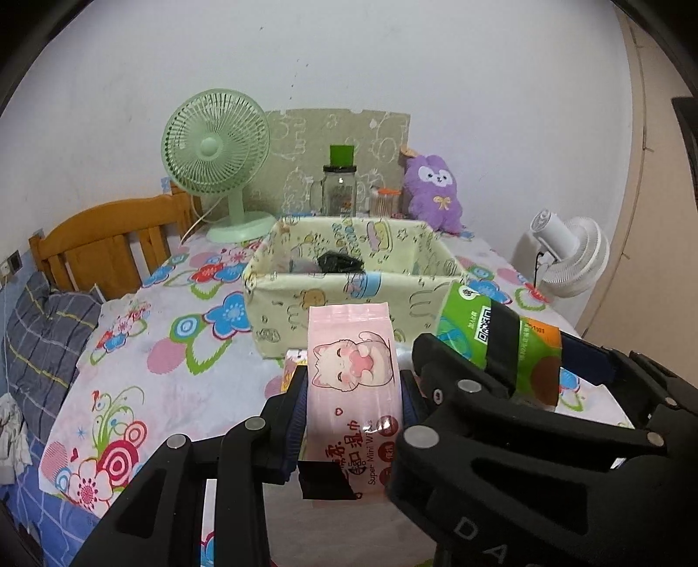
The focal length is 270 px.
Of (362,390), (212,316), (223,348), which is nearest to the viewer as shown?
(362,390)

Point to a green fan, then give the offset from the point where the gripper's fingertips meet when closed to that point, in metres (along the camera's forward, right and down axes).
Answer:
[213,161], offset (0.243, -0.240, -0.284)

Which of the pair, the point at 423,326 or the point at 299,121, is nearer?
the point at 423,326

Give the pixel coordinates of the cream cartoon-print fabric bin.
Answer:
[305, 305]

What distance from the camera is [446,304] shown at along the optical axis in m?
0.12

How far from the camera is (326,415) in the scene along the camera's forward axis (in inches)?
3.88

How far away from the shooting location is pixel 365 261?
0.35 meters

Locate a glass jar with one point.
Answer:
(340, 187)

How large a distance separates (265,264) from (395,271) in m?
0.18

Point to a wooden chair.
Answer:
[109,244]

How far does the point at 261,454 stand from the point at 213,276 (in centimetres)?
39.5

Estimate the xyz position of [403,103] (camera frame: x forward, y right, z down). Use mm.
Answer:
(523, 130, -504)

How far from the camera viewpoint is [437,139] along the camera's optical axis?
0.58 metres

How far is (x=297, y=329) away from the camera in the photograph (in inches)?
9.01

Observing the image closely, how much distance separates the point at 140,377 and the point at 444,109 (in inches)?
32.33

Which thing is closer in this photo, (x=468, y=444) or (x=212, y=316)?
(x=468, y=444)

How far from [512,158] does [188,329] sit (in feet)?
2.94

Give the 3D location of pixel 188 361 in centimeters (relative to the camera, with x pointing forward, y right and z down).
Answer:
(24.7, -17.6, 6.1)

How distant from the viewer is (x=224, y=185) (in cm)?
42.4

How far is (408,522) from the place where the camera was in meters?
0.14

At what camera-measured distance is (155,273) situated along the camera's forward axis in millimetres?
406
